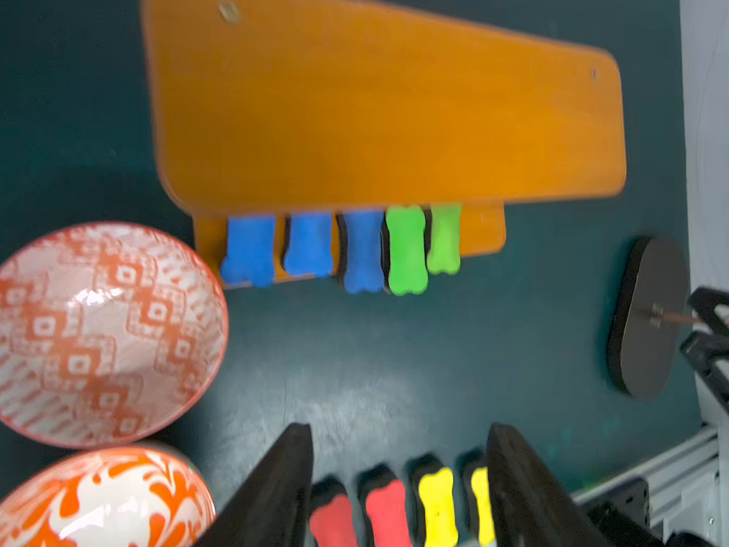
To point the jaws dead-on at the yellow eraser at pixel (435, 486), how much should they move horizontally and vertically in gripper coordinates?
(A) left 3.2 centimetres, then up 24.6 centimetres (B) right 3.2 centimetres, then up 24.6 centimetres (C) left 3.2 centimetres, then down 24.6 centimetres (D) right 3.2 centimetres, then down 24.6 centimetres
D
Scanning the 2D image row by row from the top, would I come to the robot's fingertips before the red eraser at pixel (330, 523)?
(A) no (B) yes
B
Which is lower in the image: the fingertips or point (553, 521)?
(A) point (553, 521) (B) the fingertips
A
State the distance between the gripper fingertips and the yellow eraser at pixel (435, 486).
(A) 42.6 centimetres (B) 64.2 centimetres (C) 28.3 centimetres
C
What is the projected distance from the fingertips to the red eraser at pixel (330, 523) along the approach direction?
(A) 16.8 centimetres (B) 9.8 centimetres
B
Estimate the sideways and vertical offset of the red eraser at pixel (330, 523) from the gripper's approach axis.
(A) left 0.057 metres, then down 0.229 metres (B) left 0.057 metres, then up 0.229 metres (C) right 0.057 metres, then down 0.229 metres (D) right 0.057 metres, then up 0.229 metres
A
